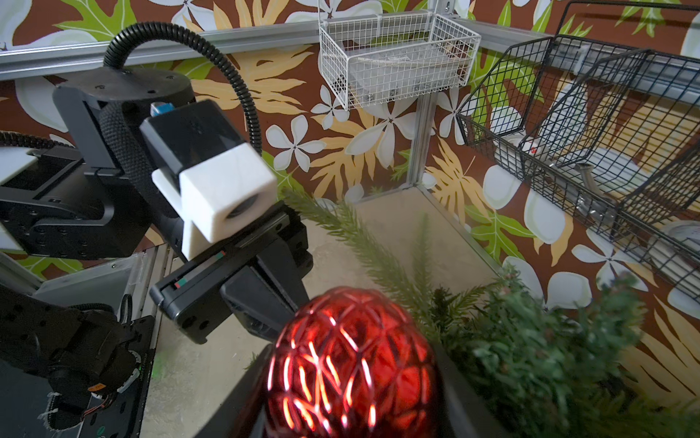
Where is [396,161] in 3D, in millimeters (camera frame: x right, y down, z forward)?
(151, -165, 772)

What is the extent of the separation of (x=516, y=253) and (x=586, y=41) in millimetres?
369

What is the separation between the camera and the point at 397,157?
0.76m

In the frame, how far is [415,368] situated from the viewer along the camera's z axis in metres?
0.07

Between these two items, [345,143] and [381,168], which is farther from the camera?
[381,168]

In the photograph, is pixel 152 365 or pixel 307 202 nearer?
pixel 307 202

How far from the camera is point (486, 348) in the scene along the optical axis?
0.09 m

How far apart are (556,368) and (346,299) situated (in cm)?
7.0

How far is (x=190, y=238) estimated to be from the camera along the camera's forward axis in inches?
4.97

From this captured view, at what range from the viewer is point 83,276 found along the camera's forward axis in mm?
589

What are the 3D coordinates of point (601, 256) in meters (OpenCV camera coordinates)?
(0.401, 0.057, 0.388)

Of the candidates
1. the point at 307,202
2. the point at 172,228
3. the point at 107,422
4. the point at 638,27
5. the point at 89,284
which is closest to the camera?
the point at 307,202

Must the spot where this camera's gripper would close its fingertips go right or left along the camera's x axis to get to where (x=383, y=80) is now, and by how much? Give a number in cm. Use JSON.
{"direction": "right", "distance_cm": 6.1}

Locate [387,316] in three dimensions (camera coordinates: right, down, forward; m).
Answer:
(0.012, 0.027, 0.072)

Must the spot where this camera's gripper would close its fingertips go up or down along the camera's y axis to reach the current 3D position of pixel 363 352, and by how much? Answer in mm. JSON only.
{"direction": "up", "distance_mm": 18}

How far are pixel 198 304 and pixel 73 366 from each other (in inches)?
14.98

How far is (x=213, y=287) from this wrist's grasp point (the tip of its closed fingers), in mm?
91

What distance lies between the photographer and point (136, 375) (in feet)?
1.40

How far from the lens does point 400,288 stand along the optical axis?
5.41 inches

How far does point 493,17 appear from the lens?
17.62 inches

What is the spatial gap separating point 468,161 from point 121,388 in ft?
2.63

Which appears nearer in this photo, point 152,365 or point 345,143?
point 152,365

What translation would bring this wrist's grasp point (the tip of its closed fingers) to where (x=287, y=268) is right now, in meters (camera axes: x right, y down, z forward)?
(-0.039, -0.021, 0.062)

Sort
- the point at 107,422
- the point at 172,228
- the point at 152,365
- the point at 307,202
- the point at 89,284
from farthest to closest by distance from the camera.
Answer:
the point at 89,284 > the point at 152,365 > the point at 107,422 > the point at 172,228 > the point at 307,202

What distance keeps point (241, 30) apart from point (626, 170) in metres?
0.62

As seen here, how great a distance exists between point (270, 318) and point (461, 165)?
0.61m

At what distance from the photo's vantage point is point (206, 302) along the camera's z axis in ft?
0.47
